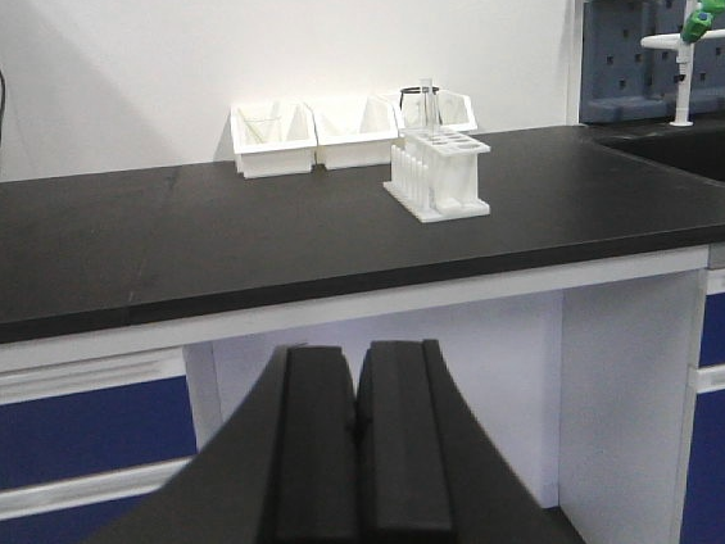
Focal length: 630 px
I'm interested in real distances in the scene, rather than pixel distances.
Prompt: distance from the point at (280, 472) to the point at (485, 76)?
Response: ~1.44 metres

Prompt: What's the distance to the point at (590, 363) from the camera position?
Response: ~1.15 metres

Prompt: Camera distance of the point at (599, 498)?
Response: ~1.21 metres

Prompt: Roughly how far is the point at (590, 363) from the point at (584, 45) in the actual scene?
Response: ~0.73 metres

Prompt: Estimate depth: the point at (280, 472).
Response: ~0.09 metres

